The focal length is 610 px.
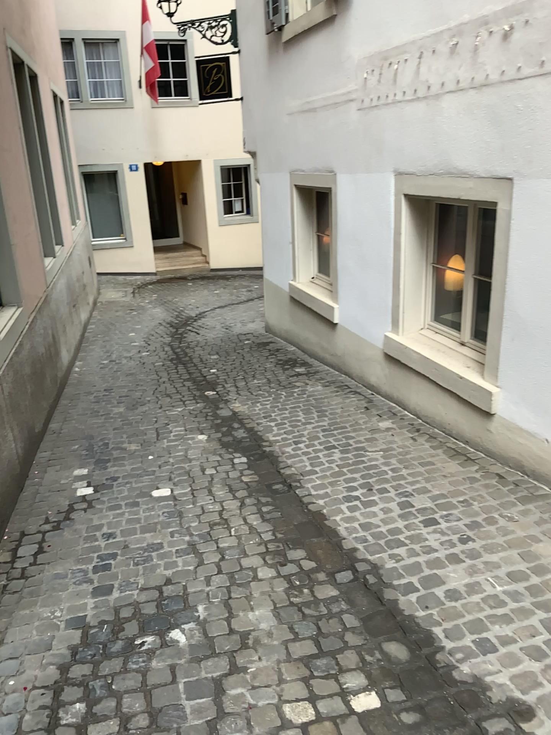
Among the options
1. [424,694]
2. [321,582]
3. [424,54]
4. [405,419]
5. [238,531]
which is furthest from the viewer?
[405,419]

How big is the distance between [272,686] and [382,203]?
3.57 metres

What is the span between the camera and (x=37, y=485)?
374cm

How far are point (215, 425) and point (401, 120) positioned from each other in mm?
2548

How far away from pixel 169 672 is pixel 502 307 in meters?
2.48

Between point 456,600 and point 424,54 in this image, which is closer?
point 456,600

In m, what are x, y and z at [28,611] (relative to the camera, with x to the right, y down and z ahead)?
(-1.00, 1.03, 2.51)

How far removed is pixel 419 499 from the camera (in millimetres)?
3242

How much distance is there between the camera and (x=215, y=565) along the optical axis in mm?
2775

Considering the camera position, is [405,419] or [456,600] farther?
[405,419]

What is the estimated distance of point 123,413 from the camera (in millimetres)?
4914

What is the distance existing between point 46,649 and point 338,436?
2.41 metres

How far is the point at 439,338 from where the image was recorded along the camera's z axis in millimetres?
4426

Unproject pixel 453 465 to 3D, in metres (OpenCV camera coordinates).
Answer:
(1.05, 0.62, 3.60)

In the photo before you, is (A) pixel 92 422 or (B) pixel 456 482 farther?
(A) pixel 92 422

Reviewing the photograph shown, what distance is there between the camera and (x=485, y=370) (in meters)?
3.85

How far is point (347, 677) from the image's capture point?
2.07 meters

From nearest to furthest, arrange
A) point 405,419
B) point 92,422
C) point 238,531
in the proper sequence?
point 238,531, point 405,419, point 92,422

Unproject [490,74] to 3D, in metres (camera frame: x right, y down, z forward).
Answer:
(1.15, -1.52, 3.27)

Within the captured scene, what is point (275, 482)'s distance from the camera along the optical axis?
361 centimetres

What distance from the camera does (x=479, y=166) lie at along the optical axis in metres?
3.47

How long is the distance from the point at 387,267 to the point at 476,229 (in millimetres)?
918

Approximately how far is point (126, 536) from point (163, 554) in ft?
0.94
